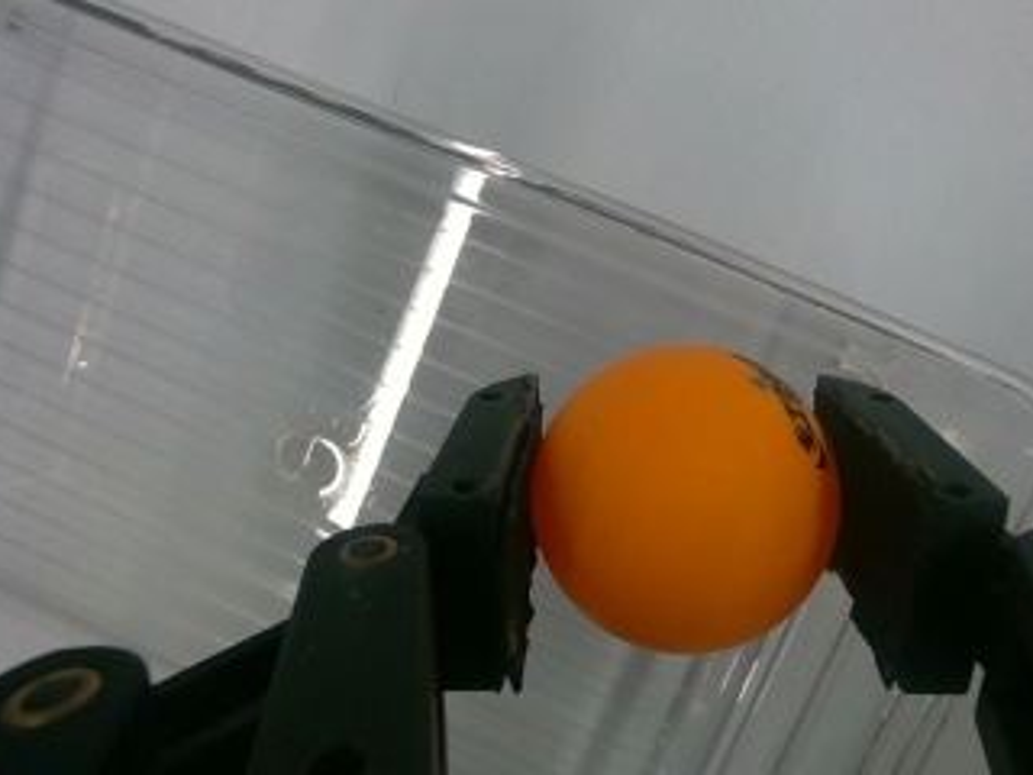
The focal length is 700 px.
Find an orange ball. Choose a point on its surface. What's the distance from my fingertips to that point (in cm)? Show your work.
Where the fingertips would meet: at (676, 434), depth ≈ 11.4 cm
Orange ball: at (685, 482), depth ≈ 6.9 cm
Ahead = object depth - fingertip depth = 6.9 - 11.4 = -4.5 cm
Right of the fingertips ≈ -0.3 cm
Down from the fingertips ≈ 0.2 cm
Total distance = sqrt(ahead^2 + right^2 + down^2) = sqrt((-4.5)^2 + (-0.3)^2 + 0.2^2) = 4.5 cm
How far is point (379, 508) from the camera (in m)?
0.186
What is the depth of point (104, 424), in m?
0.193
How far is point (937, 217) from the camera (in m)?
0.164
